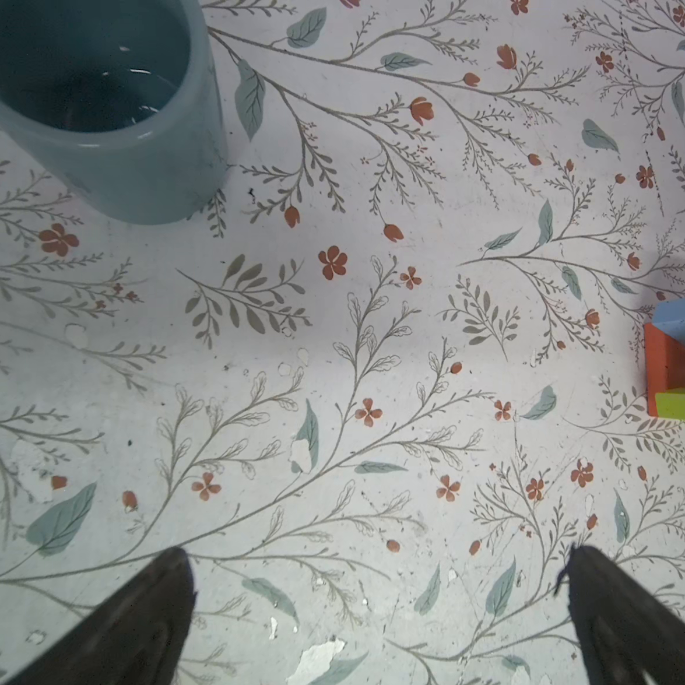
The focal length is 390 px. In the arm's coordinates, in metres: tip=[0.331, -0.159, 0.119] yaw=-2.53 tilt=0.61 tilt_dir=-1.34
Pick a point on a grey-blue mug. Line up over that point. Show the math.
Grey-blue mug: pixel (101, 109)
Going straight down, the gripper lands at: (325, 470)
Error right in the image ≈ -0.107 m
Error up in the image ≈ 0.163 m
Image right, in the arm's axes = (cos(yaw), sin(yaw)) = (cos(-2.53), sin(-2.53)) = (-0.819, -0.574)
Image up, in the arm's axes = (-sin(yaw), cos(yaw)) = (0.574, -0.819)
Move = error right × image right + error up × image up = -0.107 × (-0.819, -0.574) + 0.163 × (0.574, -0.819) = (0.181, -0.072) m
Target = tip + move = (0.331, -0.159) + (0.181, -0.072) = (0.512, -0.231) m
Length of the move = √(0.181² + (-0.072)²) = 0.195 m
Lined up to begin with (within 0.02 m)? 0.195 ≥ 0.02, so no
